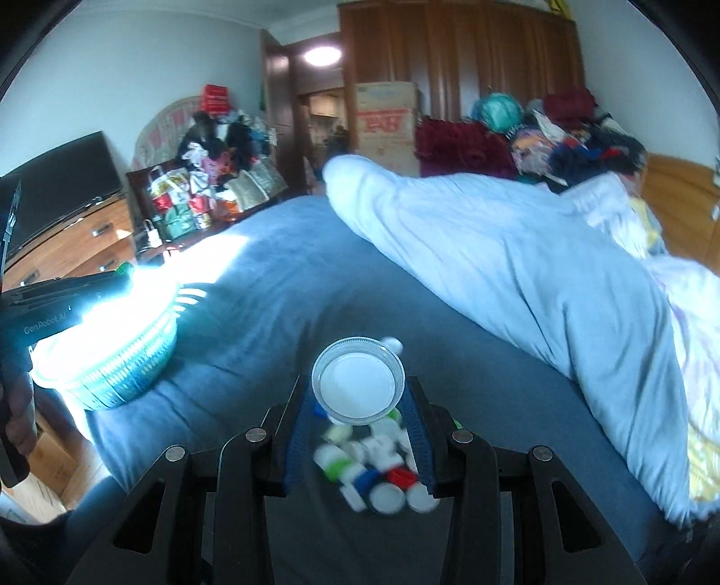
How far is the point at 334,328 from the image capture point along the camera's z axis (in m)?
0.47

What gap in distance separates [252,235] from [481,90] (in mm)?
1896

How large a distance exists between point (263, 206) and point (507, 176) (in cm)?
173.9

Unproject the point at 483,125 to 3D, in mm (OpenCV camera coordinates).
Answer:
(812, -1140, 1287)

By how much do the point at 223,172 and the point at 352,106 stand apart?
1.02m

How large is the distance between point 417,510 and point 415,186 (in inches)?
40.67

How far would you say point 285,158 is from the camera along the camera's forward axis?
2.23m

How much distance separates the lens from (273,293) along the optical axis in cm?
57.9

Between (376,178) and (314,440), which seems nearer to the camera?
(314,440)

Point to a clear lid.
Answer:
(359,381)

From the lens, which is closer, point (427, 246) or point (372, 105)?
point (427, 246)

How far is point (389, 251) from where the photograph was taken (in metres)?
0.70

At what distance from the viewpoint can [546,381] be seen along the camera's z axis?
1.099 ft

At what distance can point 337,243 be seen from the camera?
806 mm

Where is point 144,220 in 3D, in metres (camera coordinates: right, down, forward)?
(-1.295, -0.543, 1.264)

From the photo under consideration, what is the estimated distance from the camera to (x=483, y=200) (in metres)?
0.88

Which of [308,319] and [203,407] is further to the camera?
[308,319]

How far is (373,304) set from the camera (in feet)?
1.73
